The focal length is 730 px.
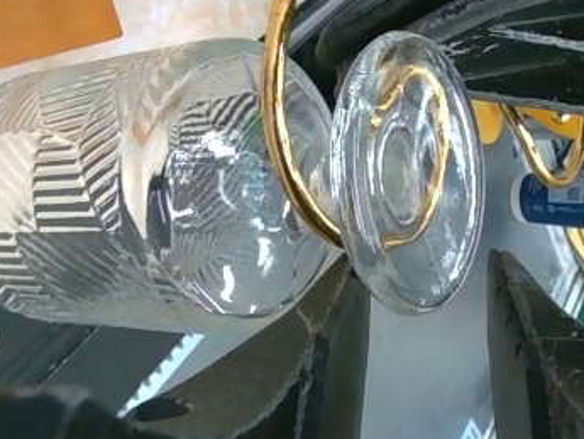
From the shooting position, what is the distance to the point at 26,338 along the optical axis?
0.460 metres

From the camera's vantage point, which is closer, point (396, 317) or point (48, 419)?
point (48, 419)

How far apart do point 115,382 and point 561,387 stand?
17.73 inches

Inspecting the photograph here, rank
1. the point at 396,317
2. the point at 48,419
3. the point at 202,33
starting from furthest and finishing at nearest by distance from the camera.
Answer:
the point at 396,317
the point at 202,33
the point at 48,419

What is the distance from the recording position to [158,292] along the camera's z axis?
0.481ft

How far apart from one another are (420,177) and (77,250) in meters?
0.067

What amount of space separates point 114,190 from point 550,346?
88 mm

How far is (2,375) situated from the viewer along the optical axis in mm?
450

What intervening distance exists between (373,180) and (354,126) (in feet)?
0.036

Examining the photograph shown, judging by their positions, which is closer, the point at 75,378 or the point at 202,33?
the point at 75,378

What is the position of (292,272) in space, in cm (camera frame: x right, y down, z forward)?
(0.1, 1.0, 15.2)

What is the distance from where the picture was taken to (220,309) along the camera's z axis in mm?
147

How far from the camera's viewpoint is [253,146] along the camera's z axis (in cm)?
14.7

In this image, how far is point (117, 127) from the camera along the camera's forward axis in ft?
0.484

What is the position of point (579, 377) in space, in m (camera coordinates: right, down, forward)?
(0.032, 0.018, 0.078)

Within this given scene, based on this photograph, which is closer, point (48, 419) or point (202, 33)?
point (48, 419)

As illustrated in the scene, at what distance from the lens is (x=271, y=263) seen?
149 millimetres

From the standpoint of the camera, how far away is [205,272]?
14.4 centimetres

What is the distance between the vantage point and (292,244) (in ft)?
0.493

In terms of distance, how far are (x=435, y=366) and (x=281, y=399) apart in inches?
27.79

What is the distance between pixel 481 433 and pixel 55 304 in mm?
738

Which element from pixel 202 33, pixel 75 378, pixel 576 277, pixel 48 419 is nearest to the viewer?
pixel 48 419

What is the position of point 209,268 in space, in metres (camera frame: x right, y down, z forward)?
(-0.015, 0.009, 0.144)
